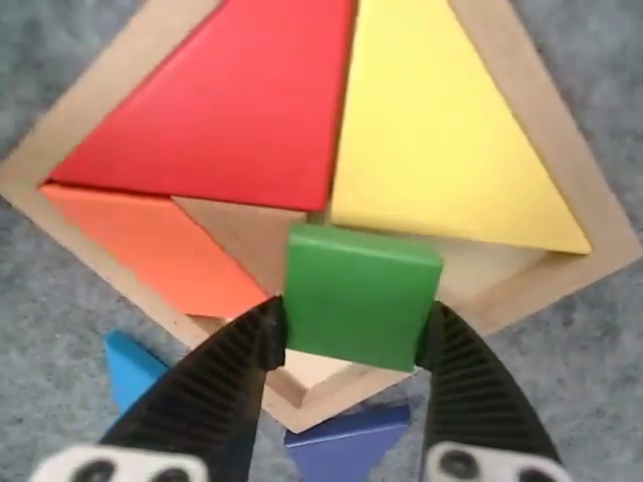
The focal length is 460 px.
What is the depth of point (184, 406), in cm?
8.7
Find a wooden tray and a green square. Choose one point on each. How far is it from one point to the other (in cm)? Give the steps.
Wooden tray: at (595, 215), depth ≈ 11.8 cm
Green square: at (362, 291), depth ≈ 11.3 cm
Difference across the image ≈ 6.4 cm
Depth difference = 11.8 - 11.3 = 0.5 cm
Straight-line distance = sqrt(difference across the image^2 + depth difference^2) = sqrt(6.4^2 + 0.5^2) = 6.4 cm
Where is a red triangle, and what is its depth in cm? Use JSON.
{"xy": [232, 111], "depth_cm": 10.6}
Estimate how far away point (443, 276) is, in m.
0.133
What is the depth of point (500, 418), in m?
0.084
